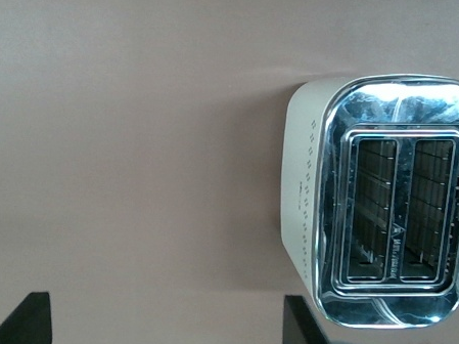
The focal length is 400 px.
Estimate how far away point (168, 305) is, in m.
0.580
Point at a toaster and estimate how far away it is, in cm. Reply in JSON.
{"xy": [381, 175], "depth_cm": 38.3}
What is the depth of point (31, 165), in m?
0.542
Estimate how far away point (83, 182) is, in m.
0.546
